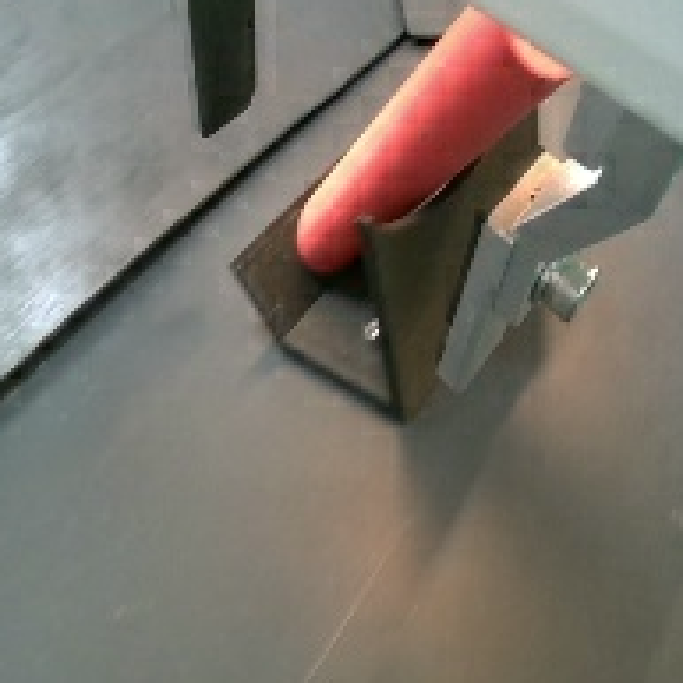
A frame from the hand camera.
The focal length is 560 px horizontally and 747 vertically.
Estimate the camera's range to point (479, 30). Tell me briefly.
Answer: The depth is 176mm.
Identify whichever of point (642, 645) and point (426, 575) lies farther from the camera. Tell me briefly.
Answer: Point (426, 575), by depth.
I want to know how far point (51, 610) is from the camera. Tell me briefly.
Answer: Maybe 221mm.
Find out if point (497, 628) is farther than 90mm from the camera
Answer: yep
Compute the depth of point (440, 383) in camera coordinates. Tell me briefly.
Answer: I'd say 248mm.
